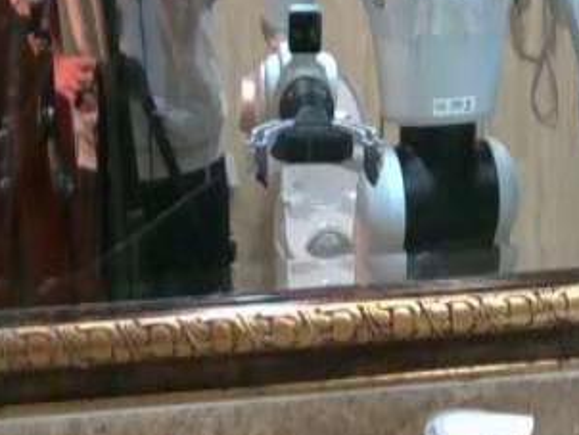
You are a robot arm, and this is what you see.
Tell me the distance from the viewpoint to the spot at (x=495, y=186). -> about 657mm
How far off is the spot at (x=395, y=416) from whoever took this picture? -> about 289mm
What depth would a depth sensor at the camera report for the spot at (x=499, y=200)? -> about 658mm
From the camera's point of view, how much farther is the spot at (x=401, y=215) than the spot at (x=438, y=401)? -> about 357mm
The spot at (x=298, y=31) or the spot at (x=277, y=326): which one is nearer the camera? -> the spot at (x=277, y=326)
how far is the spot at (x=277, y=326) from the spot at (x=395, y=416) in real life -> about 66mm
